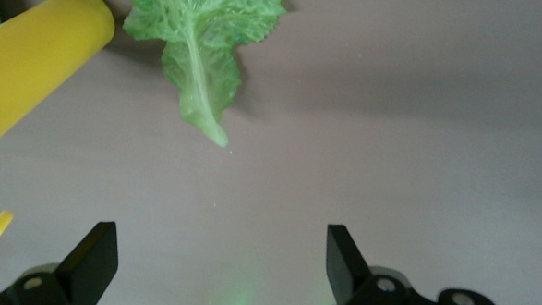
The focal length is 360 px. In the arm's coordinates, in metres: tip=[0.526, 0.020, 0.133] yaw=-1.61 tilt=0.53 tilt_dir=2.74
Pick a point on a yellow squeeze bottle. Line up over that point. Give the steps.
Yellow squeeze bottle: at (5, 72)
Going straight down, the gripper lands at: (268, 80)
Error right in the image ~ -0.122 m
Error up in the image ~ 0.052 m
Image right, in the arm's axes = (cos(yaw), sin(yaw)) = (cos(-1.61), sin(-1.61)) = (-0.039, -0.999)
Image up, in the arm's axes = (-sin(yaw), cos(yaw)) = (0.999, -0.039)
Move = error right * image right + error up * image up = -0.122 * (-0.039, -0.999) + 0.052 * (0.999, -0.039) = (0.057, 0.120) m
New position = tip + move = (0.526, 0.020) + (0.057, 0.120) = (0.583, 0.140) m
Distance to move = sqrt(0.057**2 + 0.120**2) = 0.133 m
Already lined up (within 0.02 m)? 0.133 >= 0.02, so no
